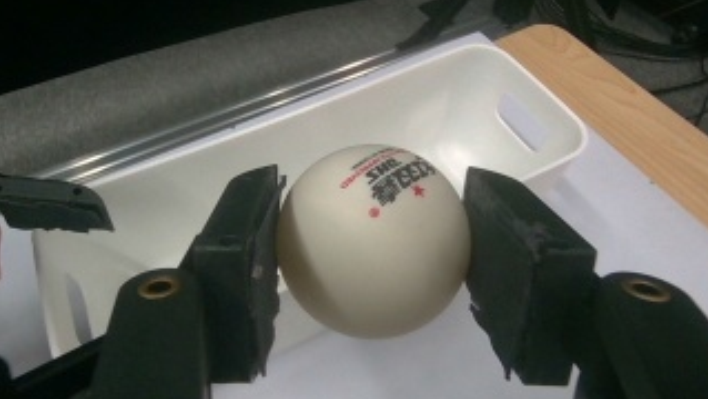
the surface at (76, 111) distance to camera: 1.24 m
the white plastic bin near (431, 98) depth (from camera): 0.32 m
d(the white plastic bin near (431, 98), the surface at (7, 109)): 1.36 m
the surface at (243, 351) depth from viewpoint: 0.07 m
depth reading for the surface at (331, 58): 1.37 m
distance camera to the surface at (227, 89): 1.30 m
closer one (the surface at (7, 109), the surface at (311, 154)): The surface at (311, 154)
